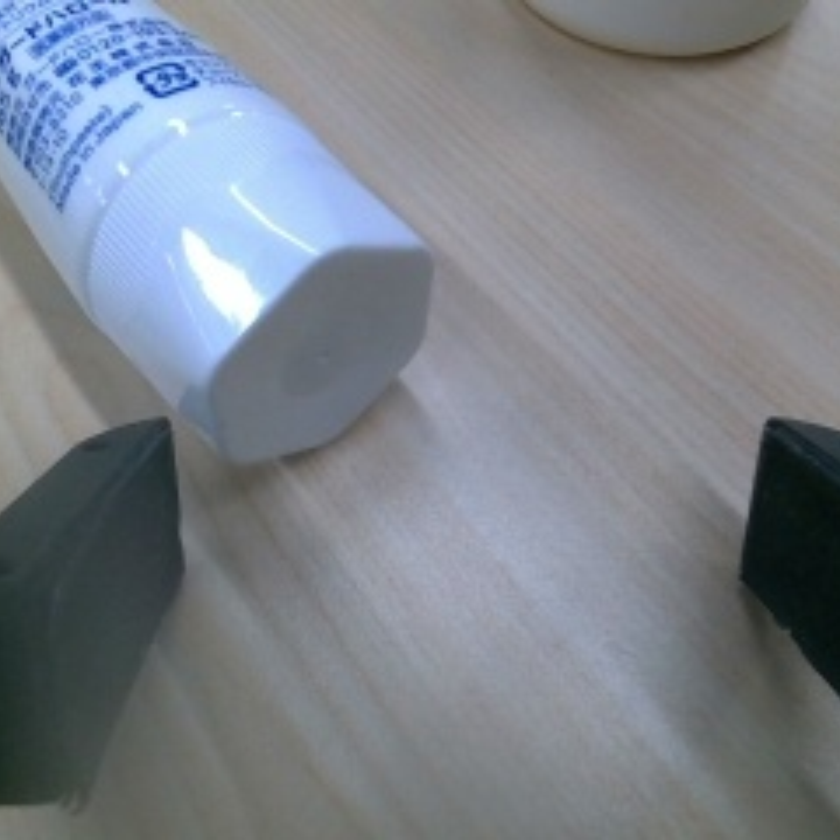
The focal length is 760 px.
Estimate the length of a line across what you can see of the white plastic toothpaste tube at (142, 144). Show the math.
Real size ≈ 3.2 cm
Edges: (43, 245), (226, 61)
Size in the image = √((226 - 43)² + (245 - 61)²) = 260 px
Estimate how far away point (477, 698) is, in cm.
9.7
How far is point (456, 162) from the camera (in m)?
0.143
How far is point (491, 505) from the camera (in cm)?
11.0
